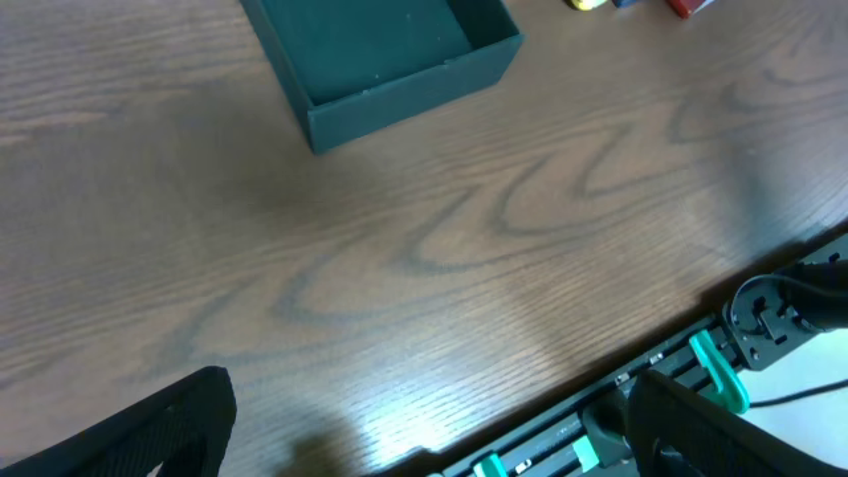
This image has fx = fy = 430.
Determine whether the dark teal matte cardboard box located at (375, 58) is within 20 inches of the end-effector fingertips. Yep
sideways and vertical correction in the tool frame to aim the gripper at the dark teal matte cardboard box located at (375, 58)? 2.0 inches left; 1.8 inches up
